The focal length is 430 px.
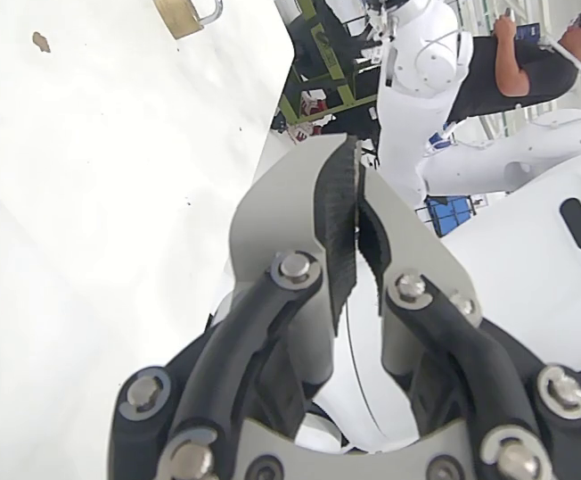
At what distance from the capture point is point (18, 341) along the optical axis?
0.811 feet

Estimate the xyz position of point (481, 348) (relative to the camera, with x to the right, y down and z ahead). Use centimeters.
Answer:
(3.5, 2.0, 7.6)

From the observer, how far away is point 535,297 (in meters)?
0.378

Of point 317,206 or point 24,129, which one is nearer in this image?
point 317,206

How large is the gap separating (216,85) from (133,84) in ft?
0.497

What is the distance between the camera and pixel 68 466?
0.841ft

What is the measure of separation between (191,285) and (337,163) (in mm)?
299

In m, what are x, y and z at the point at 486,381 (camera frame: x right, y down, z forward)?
(0.033, 0.024, 0.071)

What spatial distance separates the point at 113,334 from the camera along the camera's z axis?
30.6cm

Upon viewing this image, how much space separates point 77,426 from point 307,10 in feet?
5.991

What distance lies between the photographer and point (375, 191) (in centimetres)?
11.8

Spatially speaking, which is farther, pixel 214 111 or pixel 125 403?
pixel 214 111

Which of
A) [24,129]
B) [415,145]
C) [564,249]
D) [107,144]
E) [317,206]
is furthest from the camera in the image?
[415,145]

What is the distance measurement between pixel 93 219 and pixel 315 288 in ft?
0.850

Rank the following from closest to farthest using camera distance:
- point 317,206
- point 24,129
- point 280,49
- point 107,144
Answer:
point 317,206, point 24,129, point 107,144, point 280,49

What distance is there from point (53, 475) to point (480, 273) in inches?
14.94

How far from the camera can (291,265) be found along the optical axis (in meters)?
0.092

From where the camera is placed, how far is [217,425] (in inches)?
2.82

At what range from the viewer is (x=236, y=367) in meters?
0.080

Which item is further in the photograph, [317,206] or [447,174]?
[447,174]

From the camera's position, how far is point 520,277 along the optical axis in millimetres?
400

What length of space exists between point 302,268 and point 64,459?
23.1 cm

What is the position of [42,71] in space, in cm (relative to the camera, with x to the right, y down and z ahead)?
(-16.2, -11.0, 29.1)
